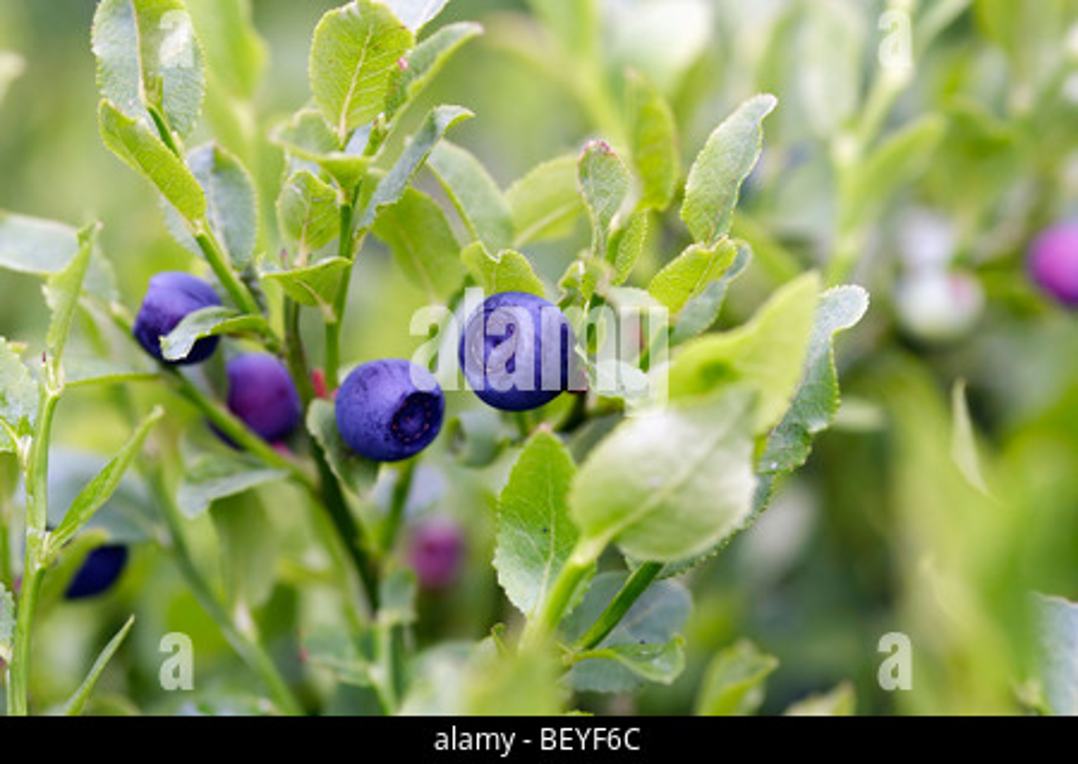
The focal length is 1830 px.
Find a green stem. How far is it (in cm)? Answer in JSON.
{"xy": [324, 468], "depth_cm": 13.6}
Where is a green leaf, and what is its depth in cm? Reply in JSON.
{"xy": [815, 382], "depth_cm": 11.9}
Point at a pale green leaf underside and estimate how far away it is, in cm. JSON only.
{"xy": [535, 523], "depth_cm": 12.0}
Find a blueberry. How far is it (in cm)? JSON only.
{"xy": [518, 353], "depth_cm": 12.1}
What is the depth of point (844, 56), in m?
0.174
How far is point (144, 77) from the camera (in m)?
0.124
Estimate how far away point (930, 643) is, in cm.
17.1
